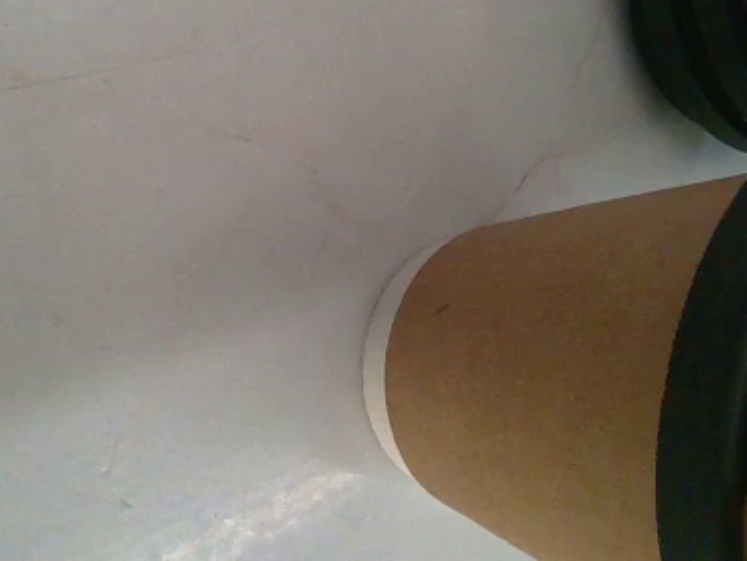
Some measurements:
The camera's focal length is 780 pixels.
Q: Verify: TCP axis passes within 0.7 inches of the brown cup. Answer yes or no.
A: no
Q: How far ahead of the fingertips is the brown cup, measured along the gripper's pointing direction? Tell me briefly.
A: Around 1.5 inches forward.
